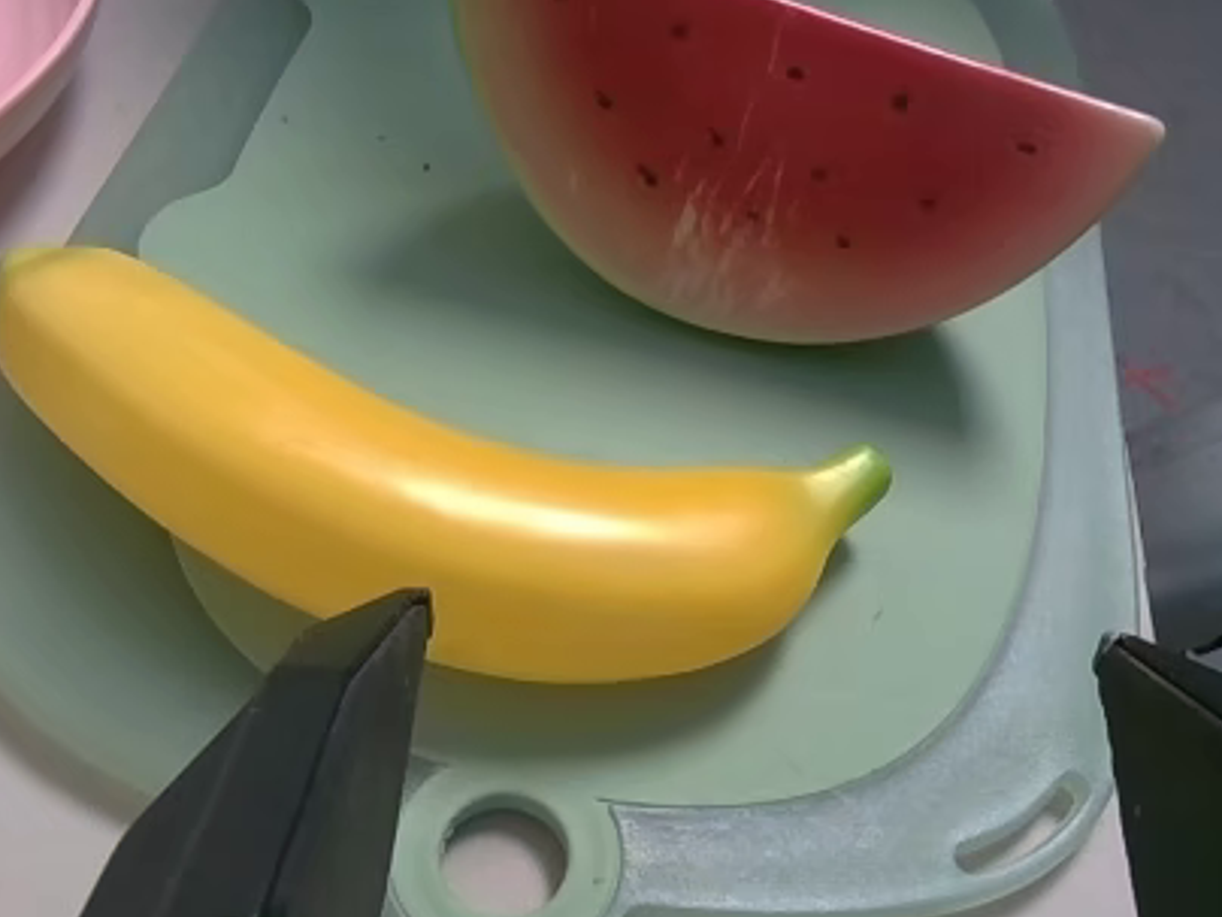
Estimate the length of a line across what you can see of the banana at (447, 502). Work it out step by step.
Real size ≈ 13.1 cm
Endpoints: (14, 389), (810, 598)
Apparent size = √((810 − 14)² + (598 − 389)²) = 823 px
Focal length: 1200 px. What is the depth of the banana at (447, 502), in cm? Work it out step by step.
Depth = focal length × real size / apparent size = 1200 × 13.1 / 823 = 19.1 cm
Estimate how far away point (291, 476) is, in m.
0.17
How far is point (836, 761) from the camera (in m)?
0.20
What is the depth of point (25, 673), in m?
0.19
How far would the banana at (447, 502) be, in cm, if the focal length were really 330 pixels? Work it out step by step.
Depth = focal length × real size / apparent size = 330 × 13.1 / 823 = 5.3 cm
